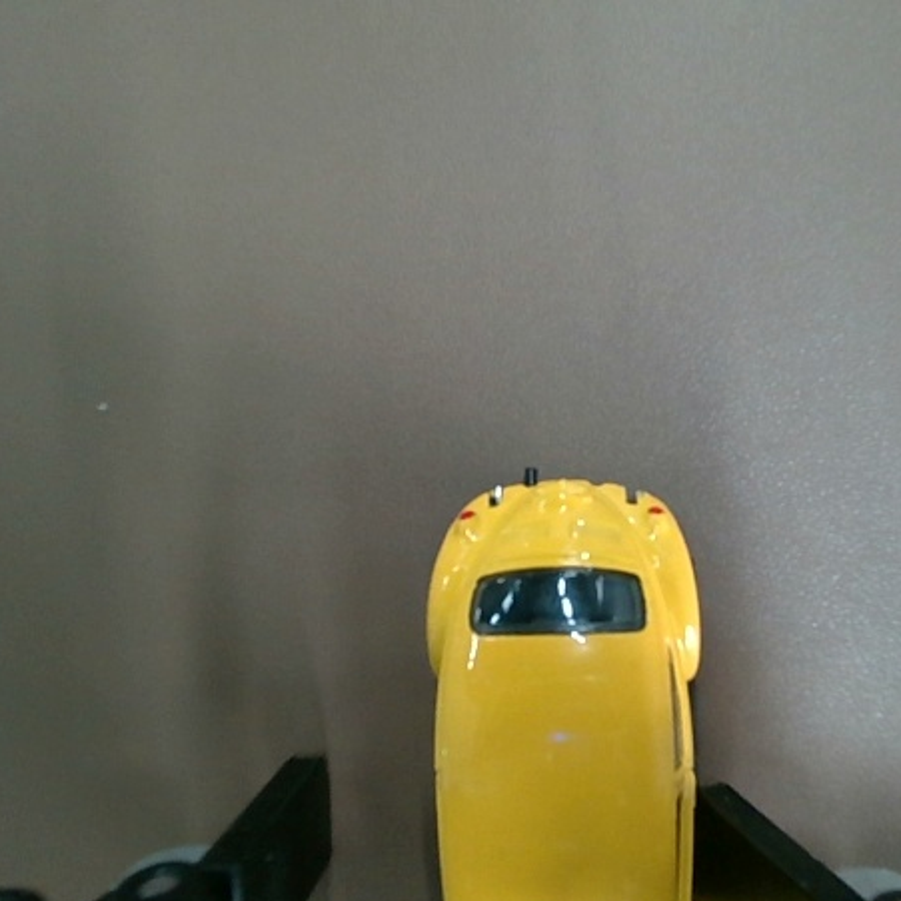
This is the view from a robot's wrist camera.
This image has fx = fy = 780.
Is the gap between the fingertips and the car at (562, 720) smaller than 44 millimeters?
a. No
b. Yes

a.

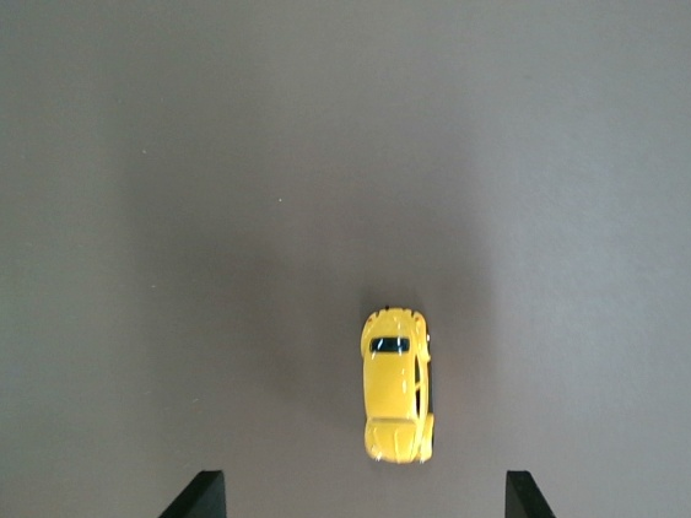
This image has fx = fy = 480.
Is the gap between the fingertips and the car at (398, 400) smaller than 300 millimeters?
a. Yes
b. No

a.

